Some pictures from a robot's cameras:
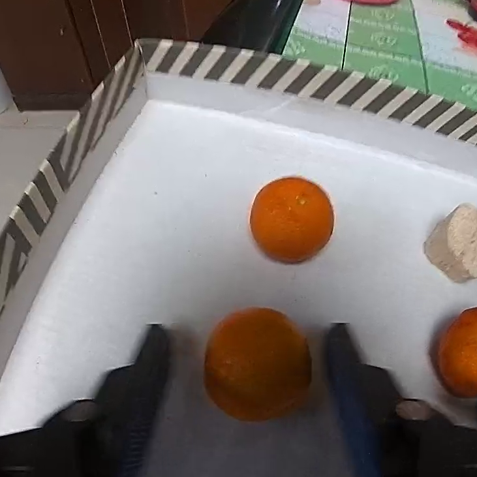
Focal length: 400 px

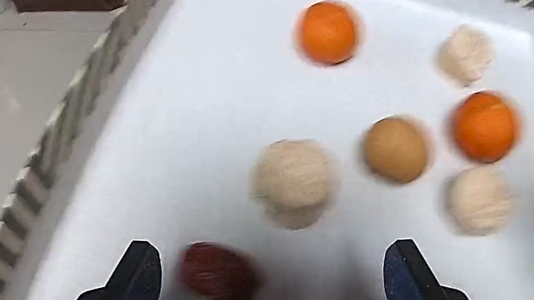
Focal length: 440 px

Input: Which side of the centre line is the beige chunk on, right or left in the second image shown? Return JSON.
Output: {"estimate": "right"}
